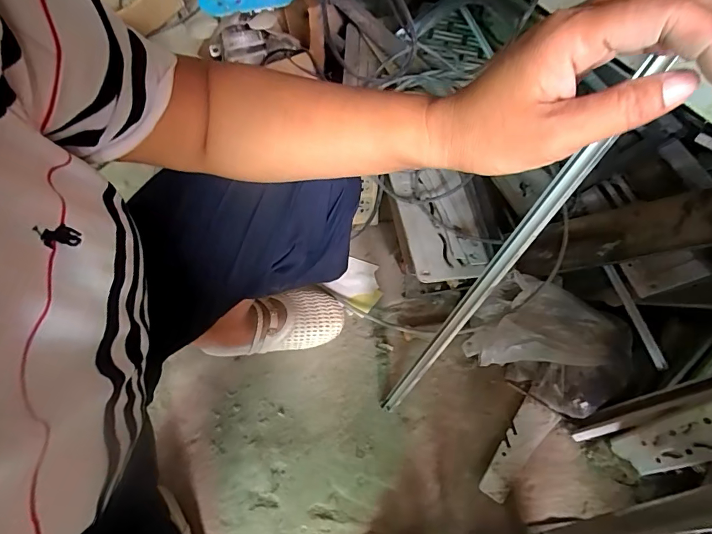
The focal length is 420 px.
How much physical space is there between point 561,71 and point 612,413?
53.0 centimetres

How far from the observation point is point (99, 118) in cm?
22.6

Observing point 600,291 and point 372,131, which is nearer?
point 372,131

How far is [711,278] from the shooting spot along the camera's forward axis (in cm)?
57.9

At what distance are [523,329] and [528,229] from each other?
0.851 feet

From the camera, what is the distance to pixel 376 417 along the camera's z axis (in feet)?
2.112

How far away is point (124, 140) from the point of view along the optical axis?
25.4 centimetres

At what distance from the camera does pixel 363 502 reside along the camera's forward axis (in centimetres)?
58.1

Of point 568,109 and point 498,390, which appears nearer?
point 568,109

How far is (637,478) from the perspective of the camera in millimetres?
555

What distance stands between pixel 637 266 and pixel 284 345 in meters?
0.552

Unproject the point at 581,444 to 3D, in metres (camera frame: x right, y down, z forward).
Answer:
(0.324, 0.256, 0.597)

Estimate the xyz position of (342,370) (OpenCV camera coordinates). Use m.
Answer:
(-0.022, 0.172, 0.687)

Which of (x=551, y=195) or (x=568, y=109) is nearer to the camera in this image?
(x=568, y=109)

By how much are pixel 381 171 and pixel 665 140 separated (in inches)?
23.21

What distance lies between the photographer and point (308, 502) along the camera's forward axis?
584mm

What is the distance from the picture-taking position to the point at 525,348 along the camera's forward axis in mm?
616

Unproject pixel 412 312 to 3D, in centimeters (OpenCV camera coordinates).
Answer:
(10.0, 8.0, 73.8)

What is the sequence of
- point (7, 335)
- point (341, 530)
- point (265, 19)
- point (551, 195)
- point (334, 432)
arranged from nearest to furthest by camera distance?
point (7, 335), point (551, 195), point (341, 530), point (334, 432), point (265, 19)

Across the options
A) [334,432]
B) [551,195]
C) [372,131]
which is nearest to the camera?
[372,131]

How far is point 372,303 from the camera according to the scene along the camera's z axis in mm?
750

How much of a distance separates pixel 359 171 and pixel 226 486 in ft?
1.737

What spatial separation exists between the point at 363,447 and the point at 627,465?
1.177 feet
